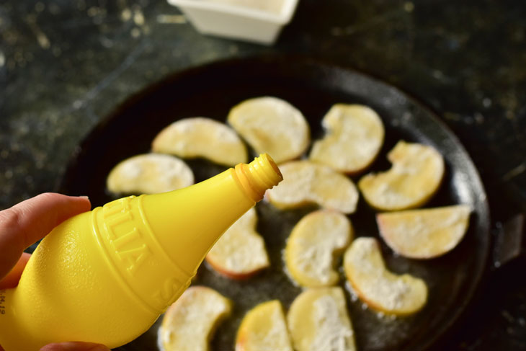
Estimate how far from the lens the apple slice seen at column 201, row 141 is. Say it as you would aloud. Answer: Five hundred five millimetres.
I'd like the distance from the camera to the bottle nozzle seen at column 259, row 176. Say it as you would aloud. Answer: Three hundred thirty-five millimetres.
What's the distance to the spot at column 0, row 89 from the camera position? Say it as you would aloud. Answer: Five hundred forty-eight millimetres.
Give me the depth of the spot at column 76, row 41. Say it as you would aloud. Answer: Five hundred seventy-two millimetres.
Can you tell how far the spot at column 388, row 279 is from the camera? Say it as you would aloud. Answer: Four hundred sixty-three millimetres.
